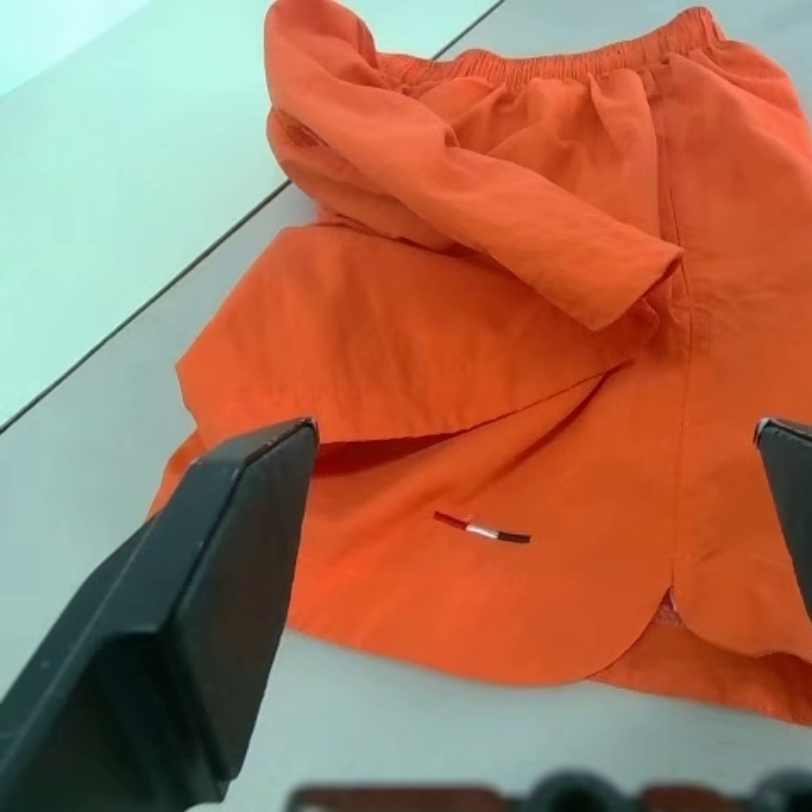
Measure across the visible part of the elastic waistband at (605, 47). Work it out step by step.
Physical size ≈ 18.1 cm
Edges: (397, 79), (722, 30)
Size in pixels = √((722 - 397)² + (79 - 30)²) = 329 px
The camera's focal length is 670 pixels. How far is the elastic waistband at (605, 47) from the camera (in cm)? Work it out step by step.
Distance = focal length · physical size / size in pixels = 670 · 18.1 / 329 = 36.9 cm
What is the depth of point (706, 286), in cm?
25.4
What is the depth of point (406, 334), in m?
0.265
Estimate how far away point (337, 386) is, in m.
0.257
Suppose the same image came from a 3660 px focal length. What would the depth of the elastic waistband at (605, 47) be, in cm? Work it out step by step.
Distance = focal length · physical size / size in pixels = 3660 · 18.1 / 329 = 201.4 cm
